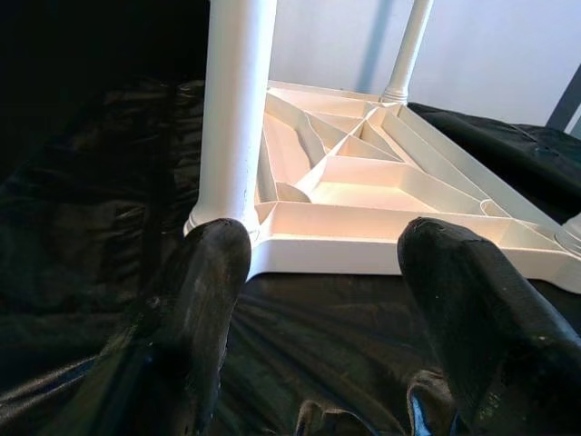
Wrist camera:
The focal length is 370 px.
Between the surface at 281,247 and the surface at 241,91, which is further from where the shot was taken? Reply in plain English. -> That would be the surface at 281,247.
Taking depth into account, what's the distance between the surface at 273,294 and the surface at 281,247 (centimeters)? Reply in plain English. -> Around 3 centimeters.
Could you work out the distance between the surface at 449,196 and the surface at 435,279 (centimeters)? Reply in plain English. -> It comes to 36 centimeters.
What's the depth of the surface at 449,196 in this frame (centimeters)? Reply in plain English. -> The surface at 449,196 sits about 41 centimeters away.
The surface at 94,224 vs the surface at 435,279: is the first one farther from the camera? Write 1 for yes and 0 for no. -> 1
I want to know how far the surface at 408,199 is from the camera. Measure in centimeters. Reply in plain English. -> 42 centimeters.
